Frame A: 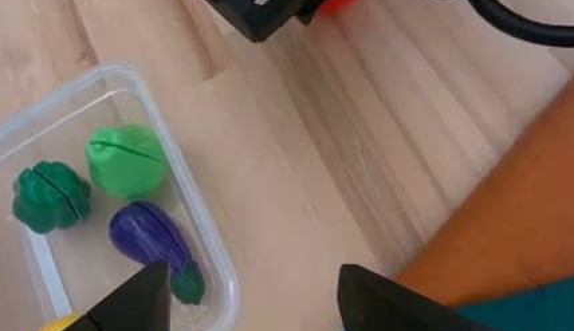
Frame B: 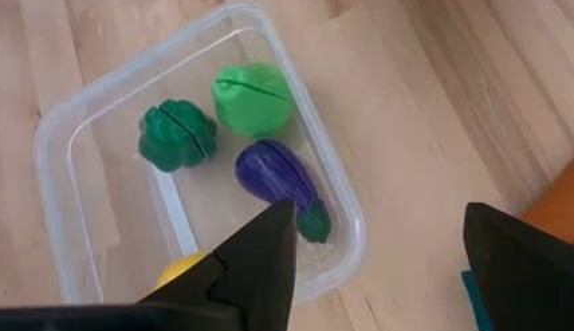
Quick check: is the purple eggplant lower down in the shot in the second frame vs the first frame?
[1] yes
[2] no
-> 2
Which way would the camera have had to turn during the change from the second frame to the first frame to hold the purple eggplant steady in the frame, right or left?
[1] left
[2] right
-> 1
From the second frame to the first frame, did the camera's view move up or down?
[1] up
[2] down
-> 1
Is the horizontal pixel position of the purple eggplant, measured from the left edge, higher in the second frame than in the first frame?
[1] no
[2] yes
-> 2
